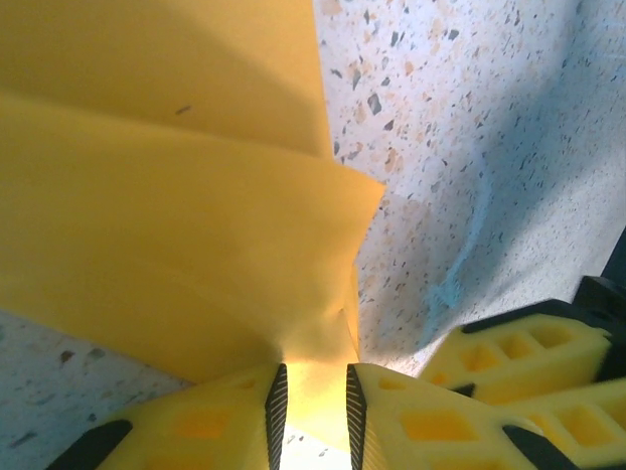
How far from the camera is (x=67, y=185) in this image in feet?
0.16

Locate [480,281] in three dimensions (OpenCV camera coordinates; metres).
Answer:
(0.074, 0.020, 0.172)

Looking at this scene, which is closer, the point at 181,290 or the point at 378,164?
the point at 181,290

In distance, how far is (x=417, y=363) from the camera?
159 mm

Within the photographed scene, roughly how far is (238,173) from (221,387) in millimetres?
41

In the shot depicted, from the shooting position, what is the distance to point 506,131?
0.423ft

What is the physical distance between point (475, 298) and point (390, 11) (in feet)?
0.46

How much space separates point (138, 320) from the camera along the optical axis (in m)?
0.06

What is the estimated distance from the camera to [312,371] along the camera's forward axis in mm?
101

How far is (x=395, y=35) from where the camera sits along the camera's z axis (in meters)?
0.08

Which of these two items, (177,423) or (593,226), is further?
(593,226)

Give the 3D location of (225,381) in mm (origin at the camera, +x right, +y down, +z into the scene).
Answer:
(-17, 29, 76)

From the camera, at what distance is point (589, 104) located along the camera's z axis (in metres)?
0.18

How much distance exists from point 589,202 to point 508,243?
0.436ft

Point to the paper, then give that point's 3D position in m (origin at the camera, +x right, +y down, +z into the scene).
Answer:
(169, 196), at (-0.021, -0.006, 0.057)

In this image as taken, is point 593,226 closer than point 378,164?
No

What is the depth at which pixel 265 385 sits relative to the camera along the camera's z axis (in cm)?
7.5

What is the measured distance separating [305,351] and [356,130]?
53 millimetres
